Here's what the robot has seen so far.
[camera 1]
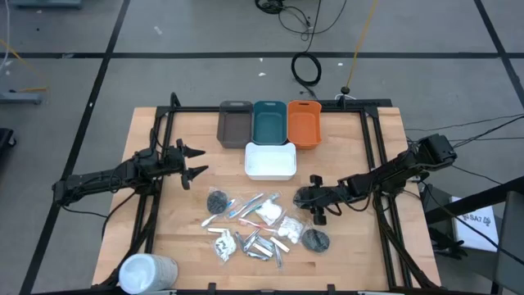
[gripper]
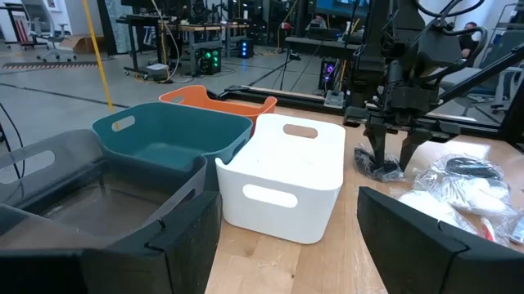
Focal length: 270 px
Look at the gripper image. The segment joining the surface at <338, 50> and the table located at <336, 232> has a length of 1064 mm.
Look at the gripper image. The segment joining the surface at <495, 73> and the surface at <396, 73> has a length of 353 mm.
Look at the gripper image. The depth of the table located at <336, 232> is 321 mm.
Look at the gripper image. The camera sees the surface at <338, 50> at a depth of 1194 mm.
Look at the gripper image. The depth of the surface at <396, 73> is 434 mm.
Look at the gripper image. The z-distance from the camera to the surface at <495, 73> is 597 mm.
